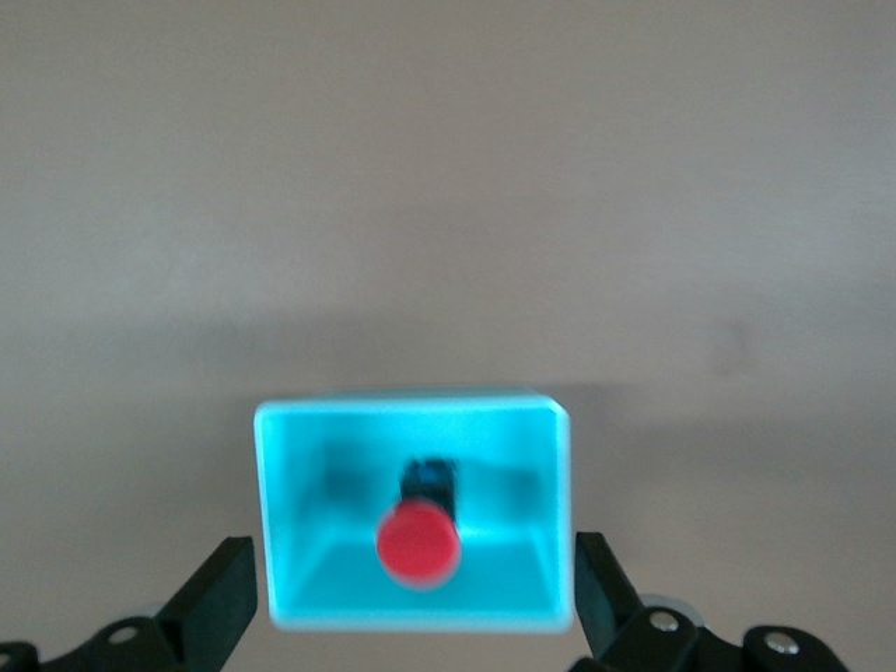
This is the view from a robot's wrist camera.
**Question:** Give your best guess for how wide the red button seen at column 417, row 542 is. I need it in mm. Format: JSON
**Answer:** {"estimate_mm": 39}

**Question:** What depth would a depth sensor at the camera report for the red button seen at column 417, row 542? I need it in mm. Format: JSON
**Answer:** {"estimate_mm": 244}

